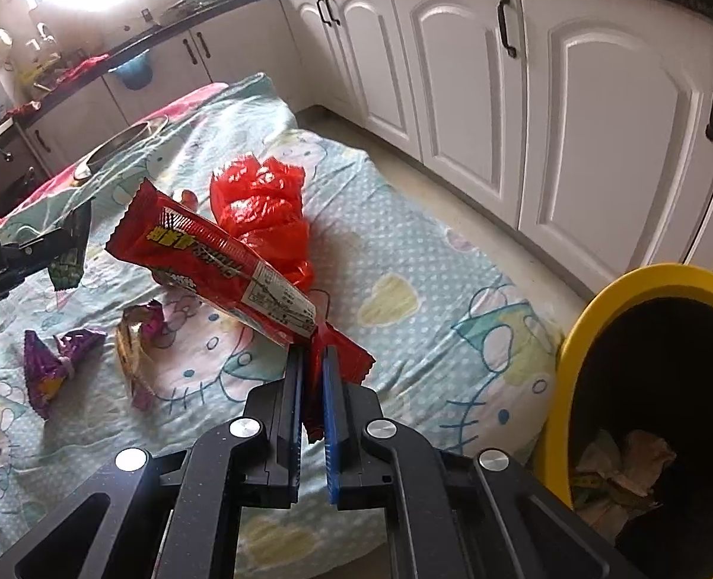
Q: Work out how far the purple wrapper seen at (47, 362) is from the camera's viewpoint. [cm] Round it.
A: about 19 cm
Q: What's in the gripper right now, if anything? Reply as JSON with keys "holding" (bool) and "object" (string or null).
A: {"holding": true, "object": "red snack wrapper"}
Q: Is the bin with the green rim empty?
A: The rim is yellow, and it's not empty.
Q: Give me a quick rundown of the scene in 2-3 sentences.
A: A two-jaw gripper is working over a surface covered with a cartoon-patterned cloth, with several crumpled wrappers lying on it. A bin with crumpled waste inside stands at the right. White cabinets run along the back, with a cluttered countertop at the upper left.
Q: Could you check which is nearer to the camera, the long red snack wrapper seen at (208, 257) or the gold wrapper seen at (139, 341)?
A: the long red snack wrapper
